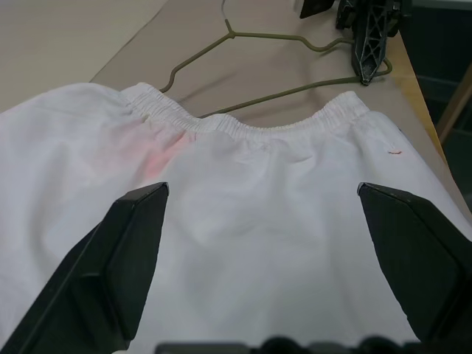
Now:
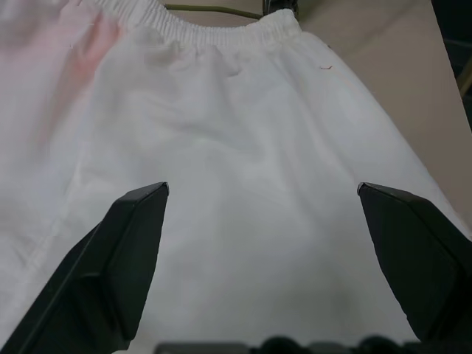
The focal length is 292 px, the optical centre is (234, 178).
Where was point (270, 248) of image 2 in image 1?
[273, 309]
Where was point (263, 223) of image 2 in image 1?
[265, 284]
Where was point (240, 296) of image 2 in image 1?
out of view
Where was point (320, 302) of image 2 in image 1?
out of view
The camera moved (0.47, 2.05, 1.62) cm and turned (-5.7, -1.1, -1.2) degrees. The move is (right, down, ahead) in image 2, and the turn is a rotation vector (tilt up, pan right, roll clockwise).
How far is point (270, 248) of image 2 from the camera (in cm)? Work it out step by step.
Same point in image 1: (273, 309)
Lens distortion: small
Without the rotation = (273, 309) rotated by (5.7, 1.1, 1.2) degrees = (275, 277)
Parallax in y = 277 - 248 = 29 px
Pixels from centre = 277 - 178 = 99 px
Depth = (focal length * move down - pixels from centre * move ahead) / parallax = (292 * 2.05 - 99 * 1.62) / 29 = (598.6 - 160.38) / 29 = 438.22 / 29 = 15.1 cm
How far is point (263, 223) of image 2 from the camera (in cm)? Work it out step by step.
Same point in image 1: (265, 284)
Lens distortion: small
Without the rotation = (265, 284) rotated by (5.7, 1.1, 1.2) degrees = (268, 253)
Parallax in y = 253 - 223 = 30 px
Pixels from centre = 253 - 178 = 75 px
Depth = (focal length * move down - pixels from centre * move ahead) / parallax = (292 * 2.05 - 75 * 1.62) / 30 = (598.6 - 121.5) / 30 = 477.1 / 30 = 15.9 cm
